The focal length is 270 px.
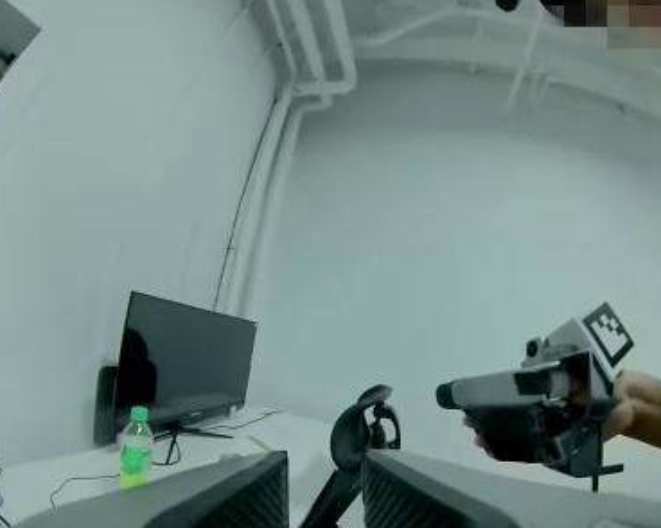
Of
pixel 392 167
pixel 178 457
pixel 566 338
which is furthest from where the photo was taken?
pixel 392 167

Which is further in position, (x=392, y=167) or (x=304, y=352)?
(x=392, y=167)

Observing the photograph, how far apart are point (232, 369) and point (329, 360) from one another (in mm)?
572

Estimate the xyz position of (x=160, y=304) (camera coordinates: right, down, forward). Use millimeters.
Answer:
(-464, 94, 666)

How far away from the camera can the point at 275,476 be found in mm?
85

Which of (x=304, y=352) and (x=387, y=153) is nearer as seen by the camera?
(x=304, y=352)

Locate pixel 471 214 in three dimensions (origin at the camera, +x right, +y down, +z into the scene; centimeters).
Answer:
(81.6, -31.3, 150.9)

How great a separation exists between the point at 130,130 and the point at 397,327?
1.414 metres

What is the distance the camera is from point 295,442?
37.07 inches

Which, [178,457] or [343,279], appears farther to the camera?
[343,279]

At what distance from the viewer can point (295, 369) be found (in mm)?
1398

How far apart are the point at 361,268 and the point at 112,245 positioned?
1.160m

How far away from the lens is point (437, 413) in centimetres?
117.9

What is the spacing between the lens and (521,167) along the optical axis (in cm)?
156.3

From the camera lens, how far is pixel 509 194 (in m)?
1.511

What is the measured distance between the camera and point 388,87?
1993 millimetres

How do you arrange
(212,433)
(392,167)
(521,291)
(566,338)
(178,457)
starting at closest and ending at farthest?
(566,338) → (178,457) → (212,433) → (521,291) → (392,167)

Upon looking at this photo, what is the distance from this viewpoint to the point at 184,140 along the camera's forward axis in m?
1.004

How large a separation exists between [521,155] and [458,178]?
1.719 ft

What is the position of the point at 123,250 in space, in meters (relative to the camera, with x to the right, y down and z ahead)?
(-0.662, -0.071, 0.763)

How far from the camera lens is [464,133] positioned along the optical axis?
5.647 feet

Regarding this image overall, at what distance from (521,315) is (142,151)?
183.8 cm

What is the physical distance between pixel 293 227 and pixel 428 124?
1168mm
